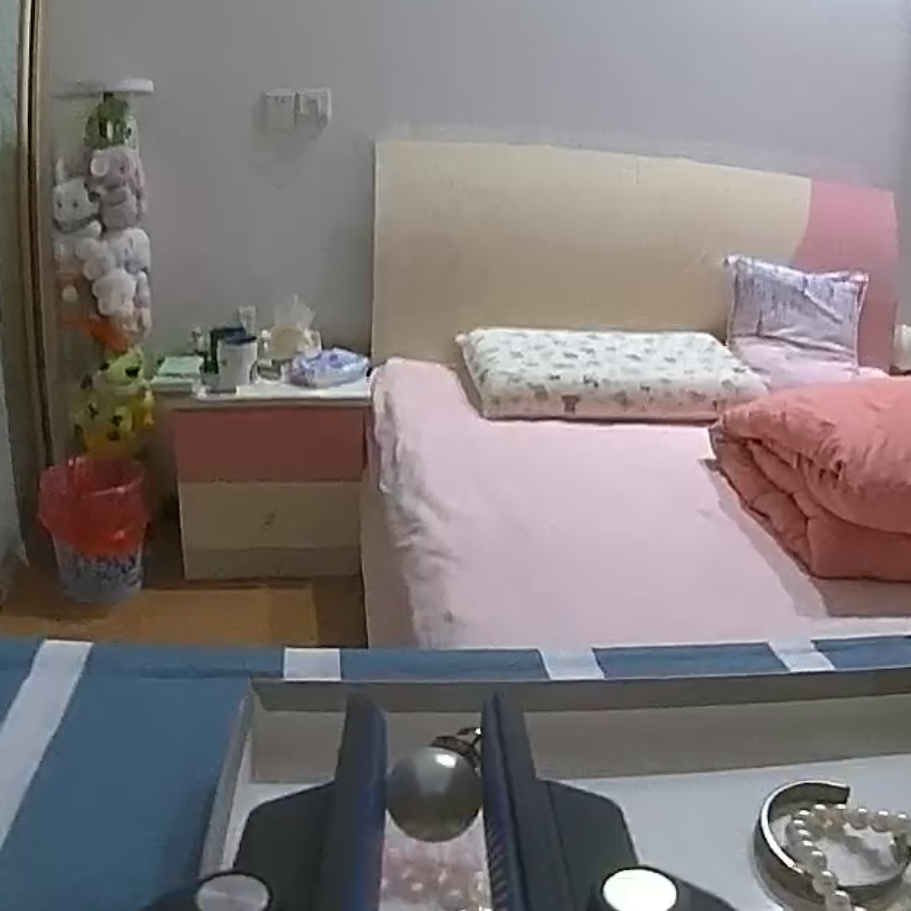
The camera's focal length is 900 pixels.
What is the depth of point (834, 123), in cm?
216.6
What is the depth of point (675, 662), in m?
0.453
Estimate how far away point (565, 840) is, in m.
0.088
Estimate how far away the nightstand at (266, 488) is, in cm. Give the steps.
Actual size ≈ 45.6 cm
Endpoints: (262, 382), (270, 576)
Size in pixels = √((270 - 262)² + (576 - 382)²) = 194 px
Distance from the camera = focal length × actual size / size in pixels = 900 × 45.6 / 194 = 211.5 cm
